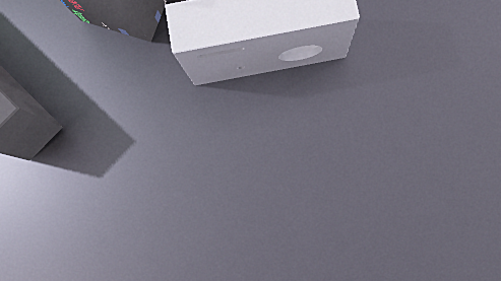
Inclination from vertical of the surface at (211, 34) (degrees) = 90
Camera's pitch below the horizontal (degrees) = 81
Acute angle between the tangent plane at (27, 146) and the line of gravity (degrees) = 0
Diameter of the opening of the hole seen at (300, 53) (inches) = 0.9
